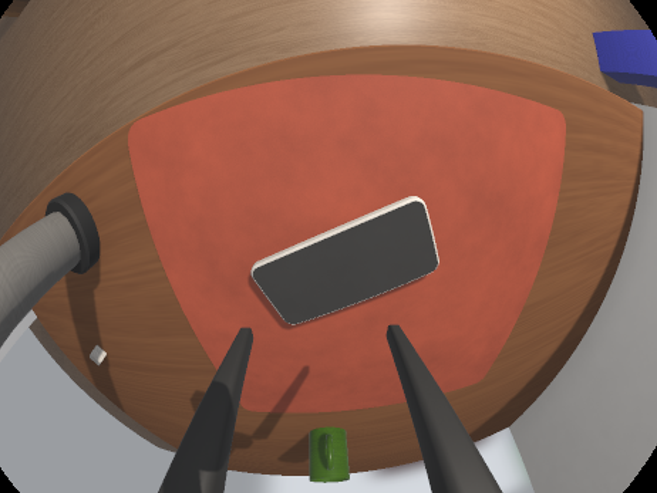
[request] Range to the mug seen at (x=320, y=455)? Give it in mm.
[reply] Around 305 millimetres
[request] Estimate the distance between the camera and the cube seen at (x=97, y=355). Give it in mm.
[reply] Around 244 millimetres
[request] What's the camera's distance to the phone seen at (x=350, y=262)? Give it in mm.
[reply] Around 183 millimetres
